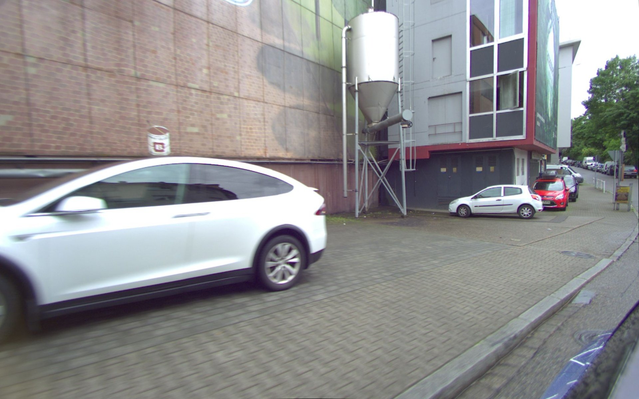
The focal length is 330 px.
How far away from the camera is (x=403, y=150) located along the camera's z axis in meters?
16.1

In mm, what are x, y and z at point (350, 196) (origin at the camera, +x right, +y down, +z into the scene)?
(2000, 38, 18530)

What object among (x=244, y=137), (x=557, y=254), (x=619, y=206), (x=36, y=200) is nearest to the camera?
(x=36, y=200)

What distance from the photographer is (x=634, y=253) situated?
24.9 feet

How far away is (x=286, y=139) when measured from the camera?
14.8m

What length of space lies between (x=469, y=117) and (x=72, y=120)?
55.3 feet

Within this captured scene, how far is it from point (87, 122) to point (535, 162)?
85.4ft

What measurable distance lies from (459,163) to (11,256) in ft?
62.8

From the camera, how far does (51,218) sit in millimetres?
2858

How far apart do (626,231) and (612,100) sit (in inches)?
2474

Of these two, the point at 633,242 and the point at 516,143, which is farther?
the point at 516,143

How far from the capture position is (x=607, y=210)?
16.2 m

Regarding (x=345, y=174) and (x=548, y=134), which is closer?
(x=345, y=174)

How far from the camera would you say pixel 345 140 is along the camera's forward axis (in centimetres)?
1592

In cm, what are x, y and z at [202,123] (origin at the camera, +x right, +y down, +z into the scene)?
(-395, -243, 1156)

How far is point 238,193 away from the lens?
4.07 m

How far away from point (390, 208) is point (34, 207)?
1800cm

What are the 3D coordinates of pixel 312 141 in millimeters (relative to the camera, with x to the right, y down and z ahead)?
(-135, -2560, 16148)

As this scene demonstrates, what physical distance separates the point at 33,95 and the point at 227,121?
18.4ft

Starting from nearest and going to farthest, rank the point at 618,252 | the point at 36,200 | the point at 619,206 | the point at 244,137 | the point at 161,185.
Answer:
the point at 36,200
the point at 161,185
the point at 618,252
the point at 244,137
the point at 619,206

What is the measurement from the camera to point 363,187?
1965cm

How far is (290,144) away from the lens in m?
15.0
